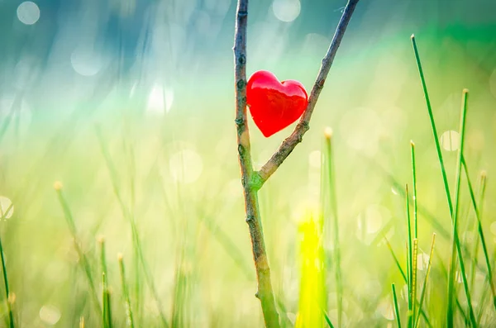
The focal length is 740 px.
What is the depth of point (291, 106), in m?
0.28
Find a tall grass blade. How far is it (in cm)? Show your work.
Position in the image: (479, 225)
Opposite edges: (463, 157), (494, 307)
Apparent size = √((494 − 463)² + (307 − 157)²) = 153 px
Actual size ≈ 6.3 cm
Distance from the camera = focal length × actual size ÷ apparent size = 740 × 6.3 ÷ 153 = 30.5 cm
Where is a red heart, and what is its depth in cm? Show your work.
Position in the image: (274, 102)
Opposite edges: (248, 80), (297, 119)
Apparent size = √((297 − 248)² + (119 − 80)²) = 63 px
Actual size ≈ 2.4 cm
Distance from the camera = focal length × actual size ÷ apparent size = 740 × 2.4 ÷ 63 = 28.2 cm
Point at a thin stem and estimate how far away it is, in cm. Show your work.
Position in the image: (446, 191)
Opposite edges: (412, 35), (474, 322)
Apparent size = √((474 − 412)² + (322 − 35)²) = 294 px
Actual size ≈ 11.5 cm
Distance from the camera = focal length × actual size ÷ apparent size = 740 × 11.5 ÷ 294 = 28.9 cm
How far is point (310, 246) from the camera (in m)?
0.25
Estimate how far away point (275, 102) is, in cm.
27.8
